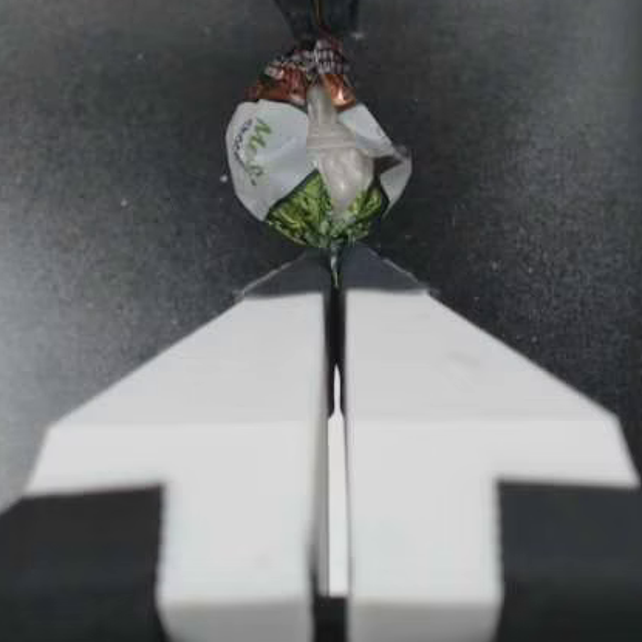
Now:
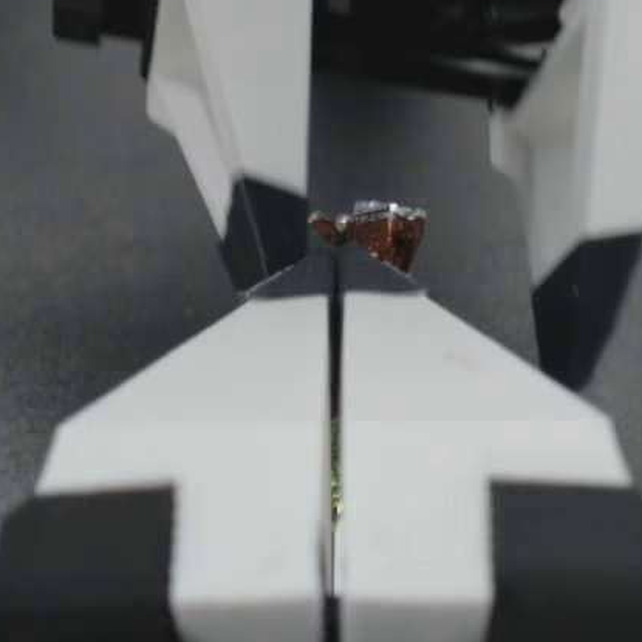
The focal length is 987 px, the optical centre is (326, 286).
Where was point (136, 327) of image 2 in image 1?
[88, 79]
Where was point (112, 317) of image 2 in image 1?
[61, 71]
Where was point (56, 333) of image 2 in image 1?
[7, 95]
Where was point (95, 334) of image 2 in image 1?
[47, 92]
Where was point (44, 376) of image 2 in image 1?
[3, 142]
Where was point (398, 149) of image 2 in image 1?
out of view
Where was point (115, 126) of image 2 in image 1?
out of view
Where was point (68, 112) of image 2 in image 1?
out of view
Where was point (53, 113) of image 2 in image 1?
out of view
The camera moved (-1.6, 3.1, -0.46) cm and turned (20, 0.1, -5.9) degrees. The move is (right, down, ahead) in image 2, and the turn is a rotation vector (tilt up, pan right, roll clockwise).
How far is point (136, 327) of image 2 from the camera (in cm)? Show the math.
Same point in image 1: (88, 79)
Lens distortion: small
Corrected for the turn = (88, 79) rotated by (-20, -0.1, 5.9) degrees = (94, 404)
Disparity in y = 404 - 327 = 77 px
Pixels from centre = 404 - 286 = 118 px
Depth = (focal length * move down - pixels from centre * move ahead) / disparity = (987 * 3.1 - 118 * (-0.46)) / 77 = (3059.7 - (-54.28)) / 77 = 3113.98 / 77 = 40.4 cm
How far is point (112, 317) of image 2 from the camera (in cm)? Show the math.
Same point in image 1: (61, 71)
Lens distortion: small
Corrected for the turn = (61, 71) rotated by (-20, -0.1, 5.9) degrees = (69, 393)
Disparity in y = 393 - 317 = 76 px
Pixels from centre = 393 - 286 = 107 px
Depth = (focal length * move down - pixels from centre * move ahead) / disparity = (987 * 3.1 - 107 * (-0.46)) / 76 = (3059.7 - (-49.22)) / 76 = 3108.92 / 76 = 40.9 cm
